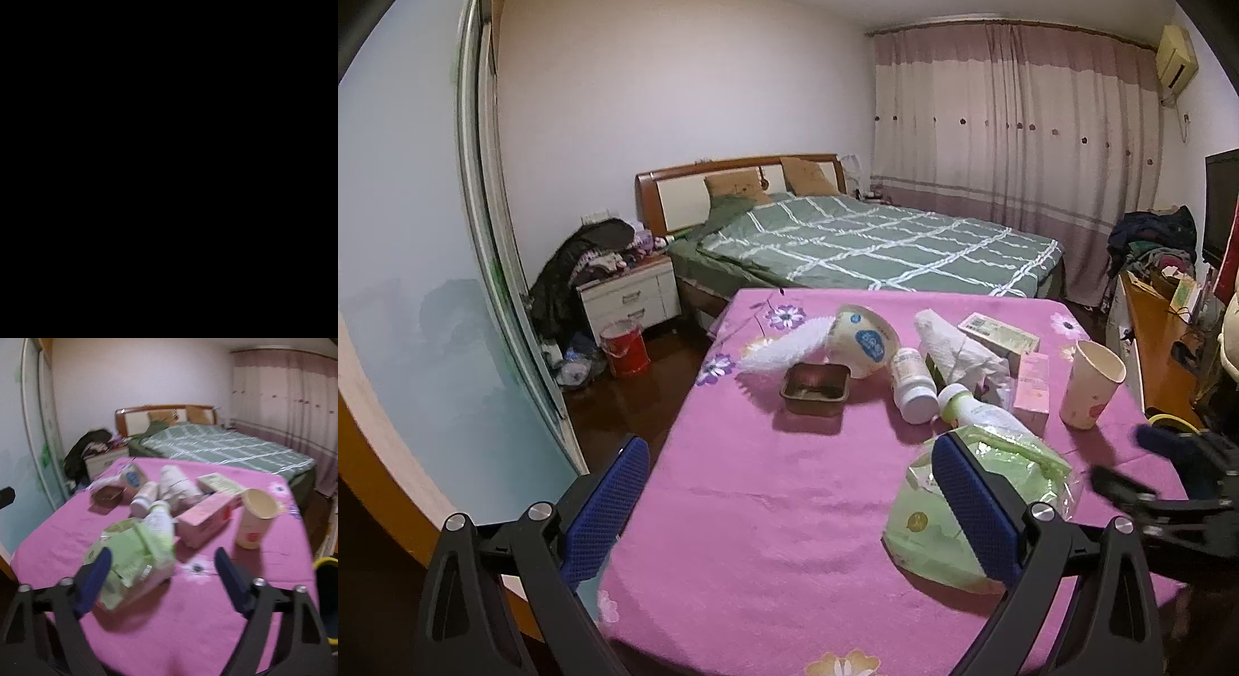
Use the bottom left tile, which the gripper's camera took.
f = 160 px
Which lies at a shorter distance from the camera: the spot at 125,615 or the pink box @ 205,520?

spot at 125,615

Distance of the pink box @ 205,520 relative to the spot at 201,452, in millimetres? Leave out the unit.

1227

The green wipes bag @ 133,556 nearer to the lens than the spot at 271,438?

yes

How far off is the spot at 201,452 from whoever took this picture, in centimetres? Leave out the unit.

134

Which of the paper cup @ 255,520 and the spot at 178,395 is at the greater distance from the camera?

spot at 178,395

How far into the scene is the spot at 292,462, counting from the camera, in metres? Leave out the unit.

1.18

